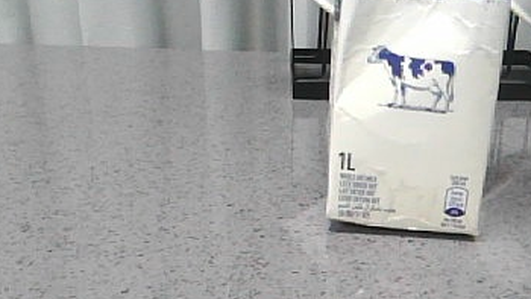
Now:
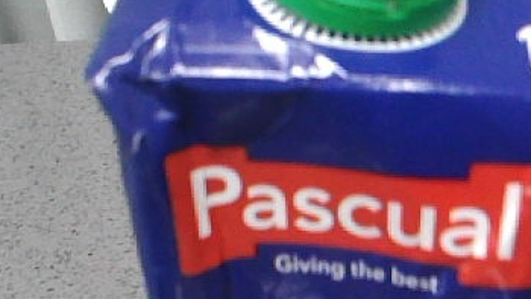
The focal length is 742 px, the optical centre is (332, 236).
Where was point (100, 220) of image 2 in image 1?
[241, 109]
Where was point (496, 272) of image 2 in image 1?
out of view
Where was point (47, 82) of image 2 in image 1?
[199, 64]
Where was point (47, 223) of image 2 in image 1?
[206, 108]
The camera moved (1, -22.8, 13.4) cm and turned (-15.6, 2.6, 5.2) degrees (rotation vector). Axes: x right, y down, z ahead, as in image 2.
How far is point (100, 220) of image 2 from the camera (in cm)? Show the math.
Same point in image 1: (241, 109)
Lens distortion: small
Corrected for the turn = (241, 109) rotated by (15.6, -2.6, -5.2) degrees = (175, -105)
Disparity in y = -105 − 220 = -325 px
Pixels from centre = -105 − 236 = -341 px
Depth = (focal length × move down − pixels from centre × move ahead) ÷ disparity = (742 × (-22.8) − (-341) × 13.4) ÷ (-325) = (-16917.6 − (-4569.4)) ÷ (-325) = -12348.2 ÷ (-325) = 38.0 cm
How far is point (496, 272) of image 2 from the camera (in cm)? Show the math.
Same point in image 1: out of view, so can't triangulate
Depth by eye ≈ 10.9 cm
